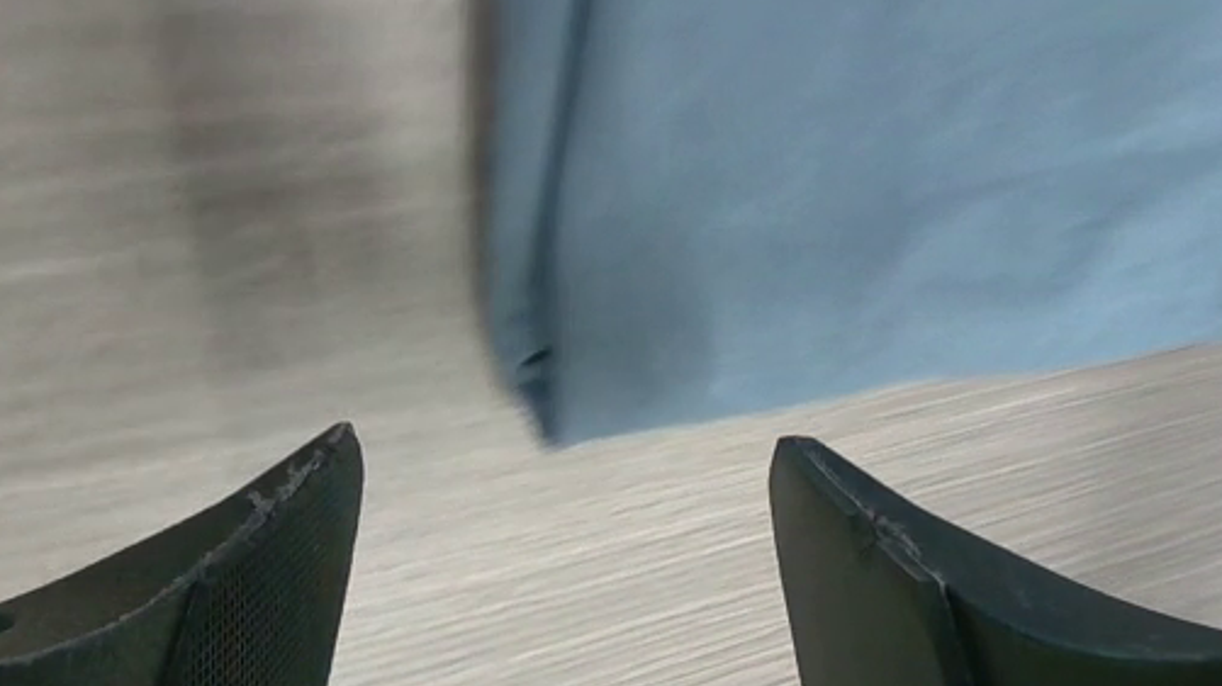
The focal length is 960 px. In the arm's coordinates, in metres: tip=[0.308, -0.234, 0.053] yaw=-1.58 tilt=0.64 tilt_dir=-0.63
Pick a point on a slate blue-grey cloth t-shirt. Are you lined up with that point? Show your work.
Slate blue-grey cloth t-shirt: at (918, 62)
Spot straight below the gripper: (502, 376)
Offset right in the picture ≈ 0.078 m
Offset up in the picture ≈ 0.056 m
Picture right, in the arm's axes = (cos(yaw), sin(yaw)) = (cos(-1.58), sin(-1.58)) = (-0.009, -1.000)
Picture up, in the arm's axes = (-sin(yaw), cos(yaw)) = (1.000, -0.009)
Move = offset right × picture right + offset up × picture up = 0.078 × (-0.009, -1.000) + 0.056 × (1.000, -0.009) = (0.055, -0.079) m
Goal = tip + move = (0.308, -0.234) + (0.055, -0.079) = (0.363, -0.313) m
Length of the move = √(0.055² + (-0.079)²) = 0.096 m
Lined up (within 0.02 m)? 0.096 ≥ 0.02, so no
